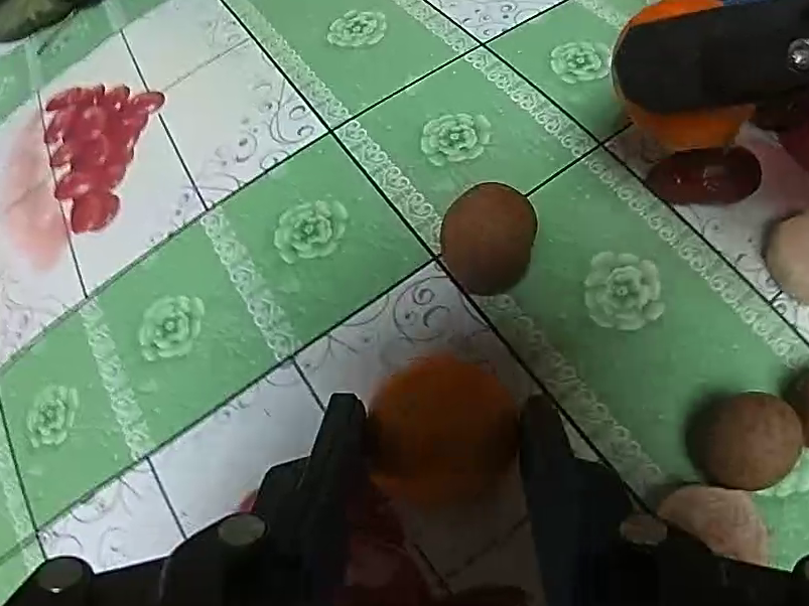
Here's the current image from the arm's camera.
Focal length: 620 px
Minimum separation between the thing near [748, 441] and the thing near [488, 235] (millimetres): 52
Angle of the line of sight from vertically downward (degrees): 28
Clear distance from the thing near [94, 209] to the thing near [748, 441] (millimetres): 180
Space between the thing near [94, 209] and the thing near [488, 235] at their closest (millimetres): 114
